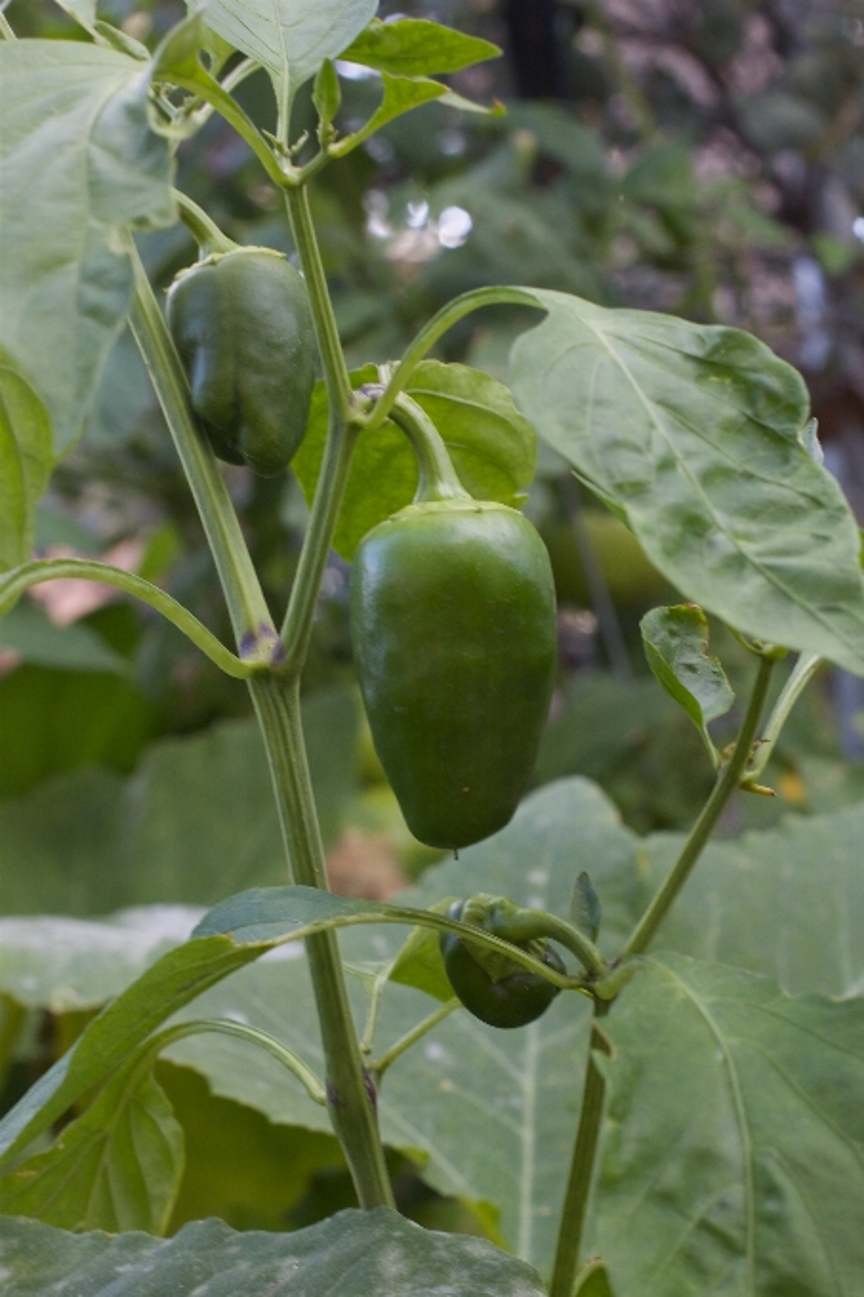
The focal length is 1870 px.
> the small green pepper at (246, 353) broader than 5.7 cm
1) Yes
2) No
2)
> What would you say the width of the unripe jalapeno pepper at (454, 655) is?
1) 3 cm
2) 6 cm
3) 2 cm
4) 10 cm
1)
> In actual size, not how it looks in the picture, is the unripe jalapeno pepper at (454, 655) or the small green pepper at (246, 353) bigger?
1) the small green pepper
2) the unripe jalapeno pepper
2)
